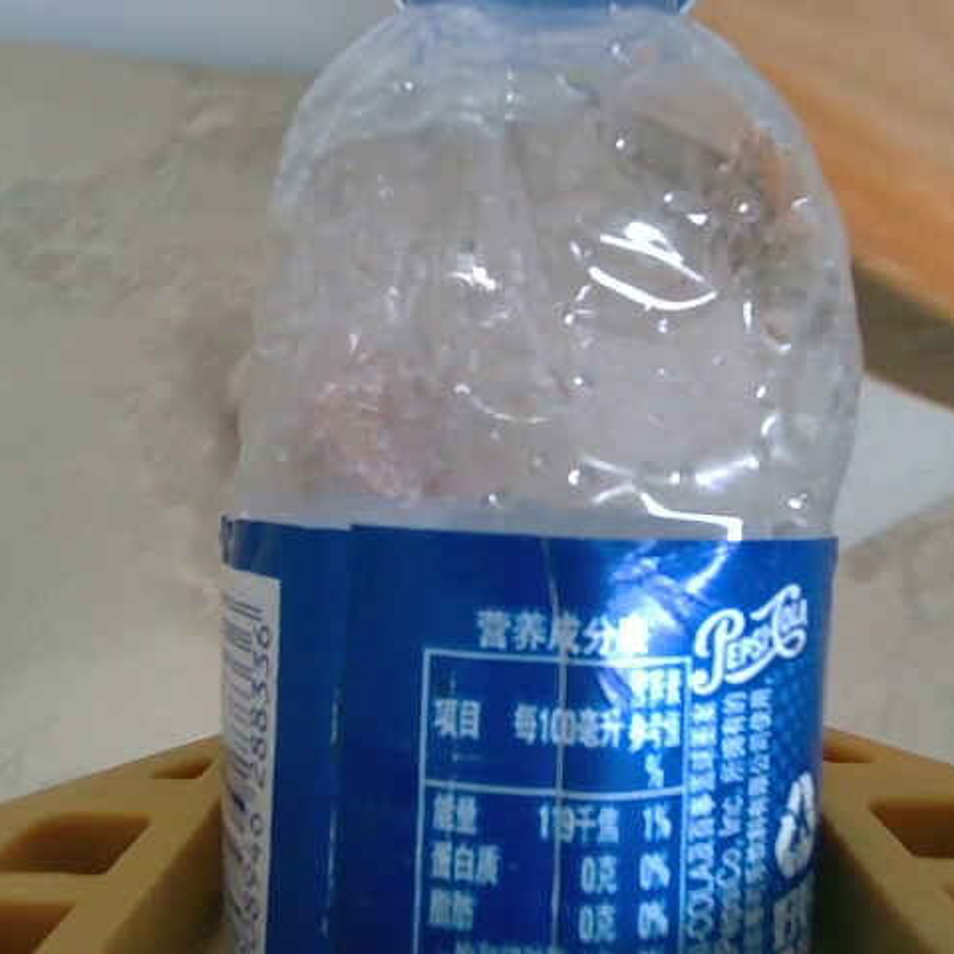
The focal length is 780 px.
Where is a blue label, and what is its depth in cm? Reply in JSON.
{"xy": [507, 744], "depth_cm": 5.3}
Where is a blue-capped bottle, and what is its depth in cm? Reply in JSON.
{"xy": [551, 388], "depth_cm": 6.3}
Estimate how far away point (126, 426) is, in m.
0.338
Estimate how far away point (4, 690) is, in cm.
26.4
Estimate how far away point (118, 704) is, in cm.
27.8
